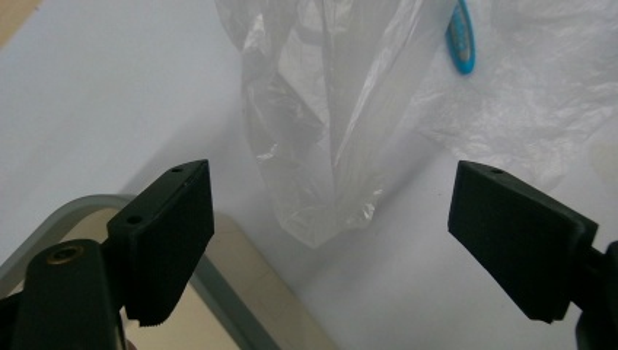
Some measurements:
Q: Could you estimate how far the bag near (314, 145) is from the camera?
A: ~200 mm
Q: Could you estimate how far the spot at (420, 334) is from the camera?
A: ~182 mm
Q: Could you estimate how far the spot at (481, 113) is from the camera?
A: ~183 mm
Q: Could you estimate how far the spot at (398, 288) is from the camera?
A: ~186 mm
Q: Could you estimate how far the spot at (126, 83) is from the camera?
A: ~232 mm
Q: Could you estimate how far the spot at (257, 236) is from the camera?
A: ~206 mm
